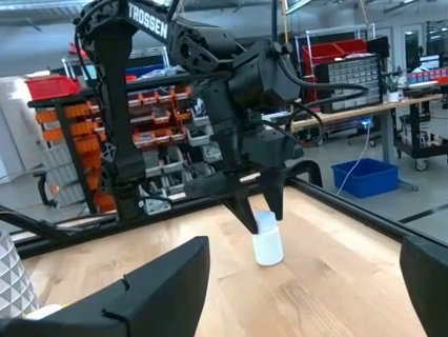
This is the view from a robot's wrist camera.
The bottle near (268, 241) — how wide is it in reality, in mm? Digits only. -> 39
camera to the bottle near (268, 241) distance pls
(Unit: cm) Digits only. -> 47.8
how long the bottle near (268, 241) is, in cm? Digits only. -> 7.9
